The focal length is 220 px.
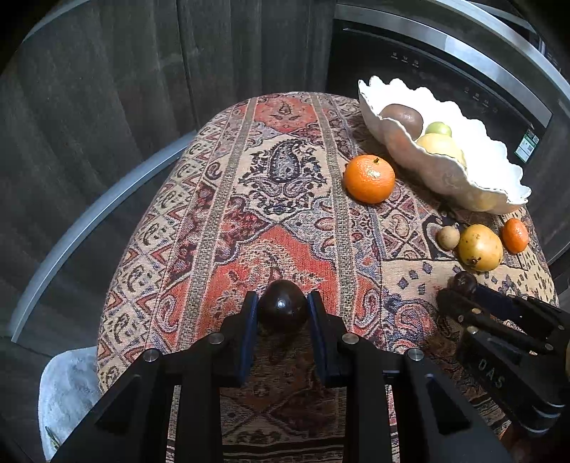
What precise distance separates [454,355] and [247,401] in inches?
6.09

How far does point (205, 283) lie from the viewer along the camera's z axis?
5.68 inches

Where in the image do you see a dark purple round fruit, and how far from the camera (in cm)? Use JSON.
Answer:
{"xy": [283, 306], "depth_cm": 10.8}

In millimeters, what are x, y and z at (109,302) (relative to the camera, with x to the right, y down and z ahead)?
(-138, 48, 130)

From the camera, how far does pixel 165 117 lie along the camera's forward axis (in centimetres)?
28.3

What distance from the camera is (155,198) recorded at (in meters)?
0.20

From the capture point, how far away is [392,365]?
0.06 meters

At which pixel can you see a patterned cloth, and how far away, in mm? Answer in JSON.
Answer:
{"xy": [270, 199], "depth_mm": 188}

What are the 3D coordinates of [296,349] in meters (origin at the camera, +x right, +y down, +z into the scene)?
(0.008, 0.066, 0.122)

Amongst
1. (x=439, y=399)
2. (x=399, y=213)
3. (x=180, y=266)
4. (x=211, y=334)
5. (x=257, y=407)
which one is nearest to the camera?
(x=439, y=399)

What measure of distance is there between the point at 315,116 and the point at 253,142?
0.377 feet

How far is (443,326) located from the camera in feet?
0.42

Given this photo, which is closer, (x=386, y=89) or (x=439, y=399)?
(x=439, y=399)

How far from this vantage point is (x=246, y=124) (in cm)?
26.4

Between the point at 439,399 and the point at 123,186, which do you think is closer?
the point at 439,399

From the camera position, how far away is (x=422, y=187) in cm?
20.7

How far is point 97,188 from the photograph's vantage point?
24.5 centimetres

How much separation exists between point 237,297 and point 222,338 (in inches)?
2.51

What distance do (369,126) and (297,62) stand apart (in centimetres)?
38.9
